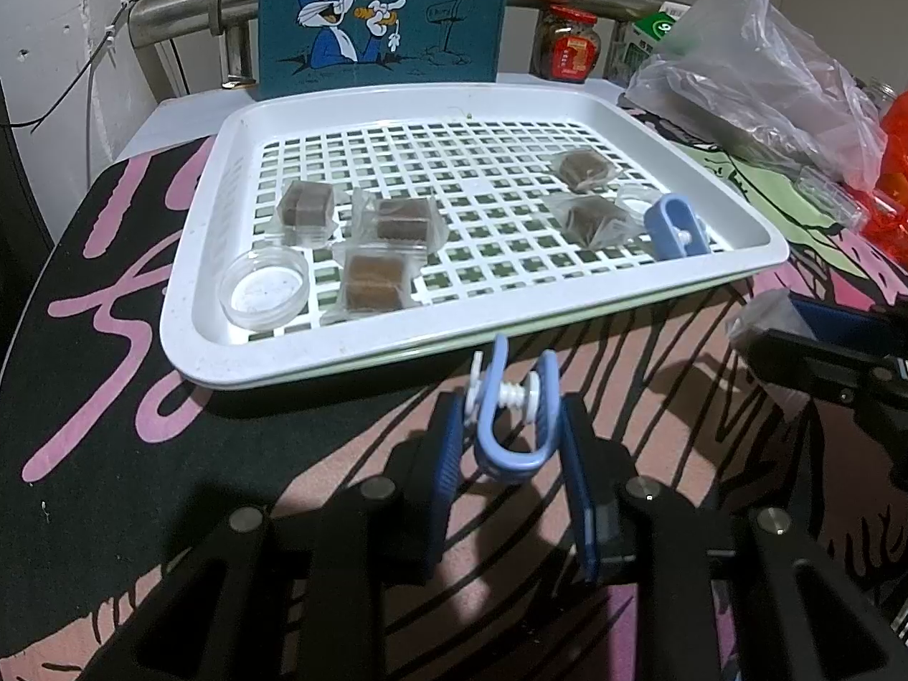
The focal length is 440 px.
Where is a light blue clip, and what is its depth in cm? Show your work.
Position in the image: (489, 393)
Opposite edges: (465, 406), (560, 411)
Apparent size = √((560 − 465)² + (411 − 406)²) = 95 px
Real size ≈ 2.6 cm
Depth = focal length × real size / apparent size = 440 × 2.6 / 95 = 12.0 cm
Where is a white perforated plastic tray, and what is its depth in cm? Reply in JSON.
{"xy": [473, 147], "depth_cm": 30.1}
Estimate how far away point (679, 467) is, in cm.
15.2
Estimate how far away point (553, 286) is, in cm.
16.1
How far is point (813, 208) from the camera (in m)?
0.36
